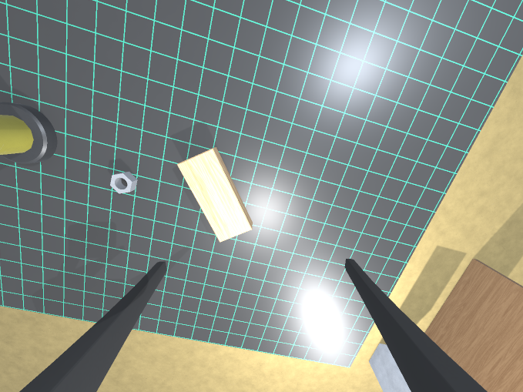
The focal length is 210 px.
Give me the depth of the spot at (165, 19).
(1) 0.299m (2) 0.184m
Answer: (1)
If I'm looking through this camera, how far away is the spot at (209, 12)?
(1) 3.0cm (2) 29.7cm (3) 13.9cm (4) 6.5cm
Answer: (2)
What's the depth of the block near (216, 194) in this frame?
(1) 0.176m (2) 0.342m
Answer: (2)
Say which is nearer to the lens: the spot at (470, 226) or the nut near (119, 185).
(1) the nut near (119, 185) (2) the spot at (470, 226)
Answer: (1)
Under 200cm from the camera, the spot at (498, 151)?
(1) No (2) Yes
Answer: (2)
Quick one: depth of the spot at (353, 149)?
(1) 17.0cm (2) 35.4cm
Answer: (2)
